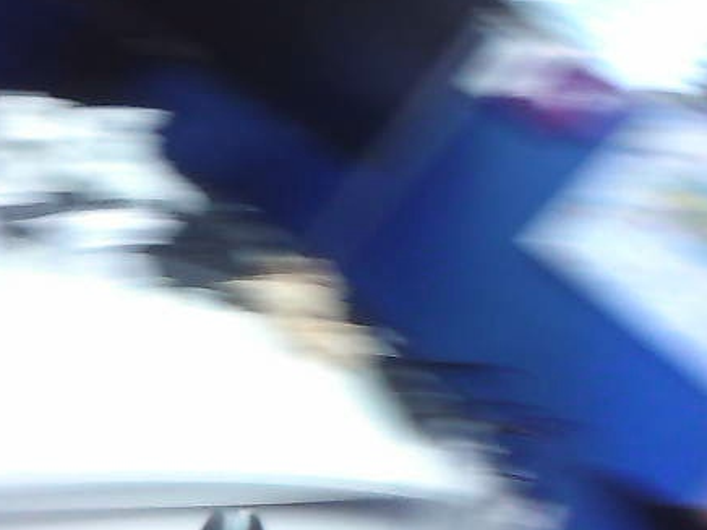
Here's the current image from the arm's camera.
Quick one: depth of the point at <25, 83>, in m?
0.592 meters

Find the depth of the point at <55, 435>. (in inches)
13.9 inches

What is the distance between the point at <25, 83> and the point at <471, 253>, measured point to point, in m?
0.552 meters

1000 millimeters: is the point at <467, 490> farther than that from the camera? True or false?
false

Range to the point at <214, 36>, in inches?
23.6 inches

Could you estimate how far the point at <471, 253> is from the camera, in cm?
92.6 centimeters

